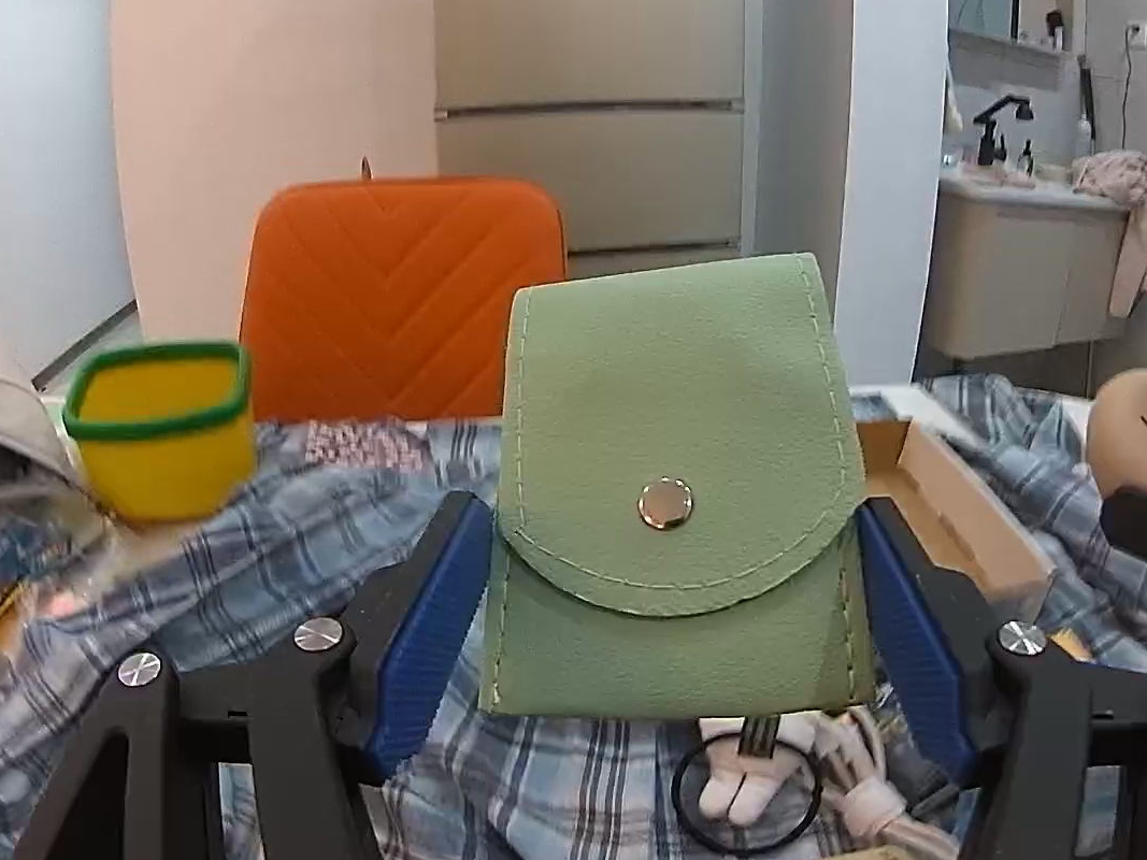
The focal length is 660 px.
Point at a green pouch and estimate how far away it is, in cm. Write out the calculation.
Pixel: (705, 378)
Edge pixels: (498, 498), (863, 481)
Span in the image = sqrt((863 - 498)**2 + (498 - 481)**2) = 365 px
True span ~ 6.6 cm
Depth = focal length * true span / span in the image = 660 * 6.6 / 365 = 11.9 cm
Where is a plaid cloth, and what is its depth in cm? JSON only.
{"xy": [526, 840], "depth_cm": 18.2}
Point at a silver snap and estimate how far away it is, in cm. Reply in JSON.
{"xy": [663, 505], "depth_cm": 11.1}
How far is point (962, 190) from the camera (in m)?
1.380
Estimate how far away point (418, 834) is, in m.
0.173
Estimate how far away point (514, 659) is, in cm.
10.2
